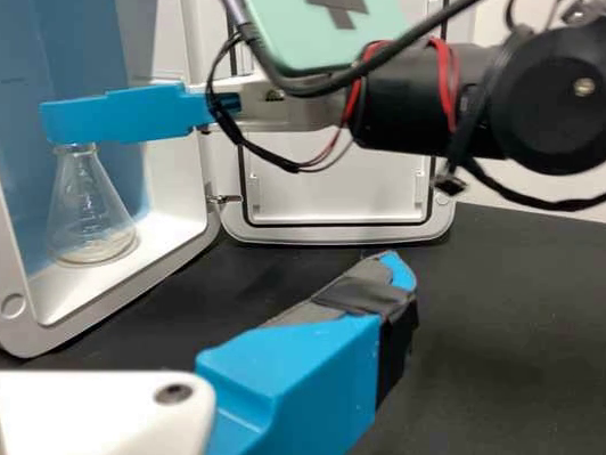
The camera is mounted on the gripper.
- Find the real distance, not the image one, between the point at (213, 225) and the point at (120, 0). I need it in cm. Roughly is fine. Digits only.
= 24
- I want to know how far the point at (565, 252) is from the camera. I need it in cm. Roughly is fine. Digits only.
= 55
- How far into the scene is the flask, counting from the camera (cm)? Roughly is fine. Digits only.
= 50
